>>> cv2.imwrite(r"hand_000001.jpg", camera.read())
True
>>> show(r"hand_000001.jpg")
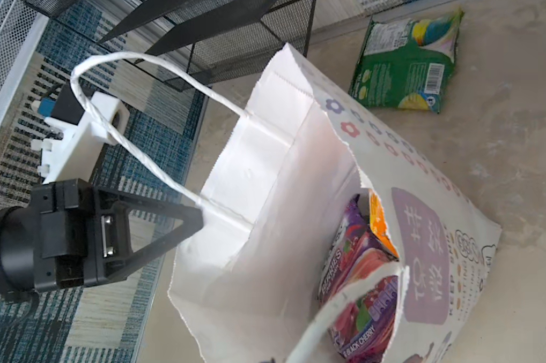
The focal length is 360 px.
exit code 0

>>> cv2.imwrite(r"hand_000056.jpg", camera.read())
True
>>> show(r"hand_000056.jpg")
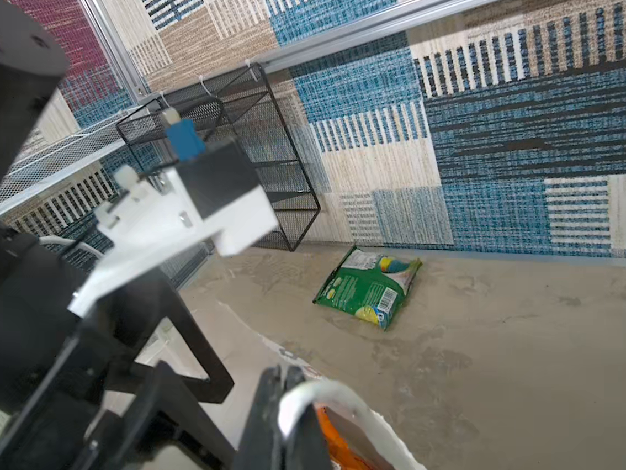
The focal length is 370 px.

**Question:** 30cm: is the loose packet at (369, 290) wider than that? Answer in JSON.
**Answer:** {"value": false}

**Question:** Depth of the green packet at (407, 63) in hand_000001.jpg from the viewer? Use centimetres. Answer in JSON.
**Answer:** {"value_cm": 48.7}

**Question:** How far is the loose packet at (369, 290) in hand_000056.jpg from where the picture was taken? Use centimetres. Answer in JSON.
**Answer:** {"value_cm": 58.9}

